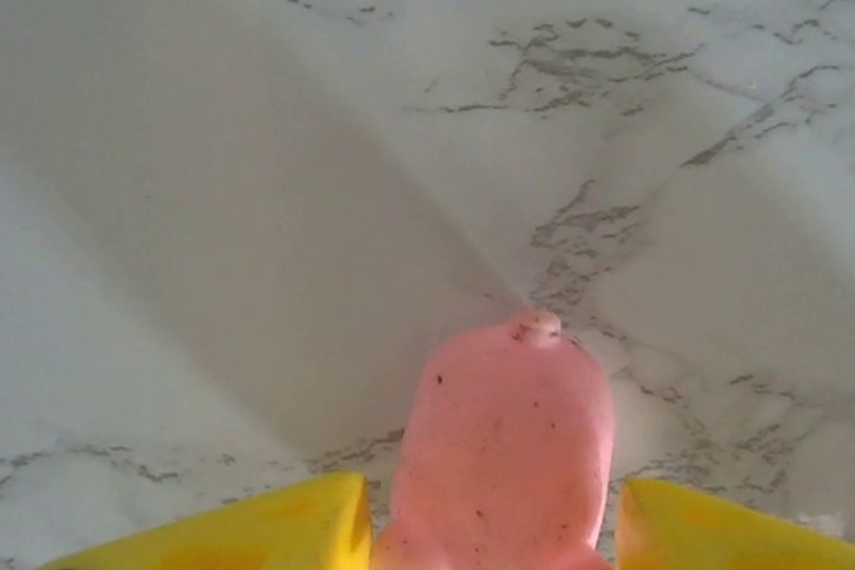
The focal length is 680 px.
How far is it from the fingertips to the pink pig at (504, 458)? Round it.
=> Estimated at 1 cm.
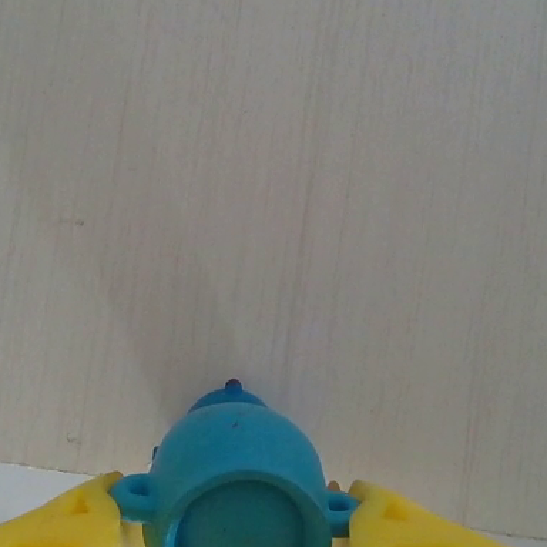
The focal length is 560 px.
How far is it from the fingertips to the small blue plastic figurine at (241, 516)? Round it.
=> Estimated at 1 cm.
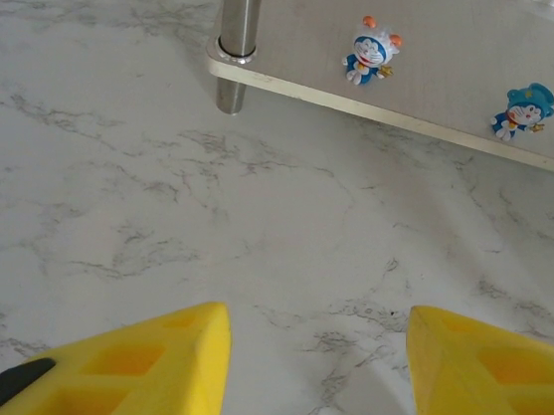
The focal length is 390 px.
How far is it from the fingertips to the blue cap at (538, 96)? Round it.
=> Estimated at 28 cm.
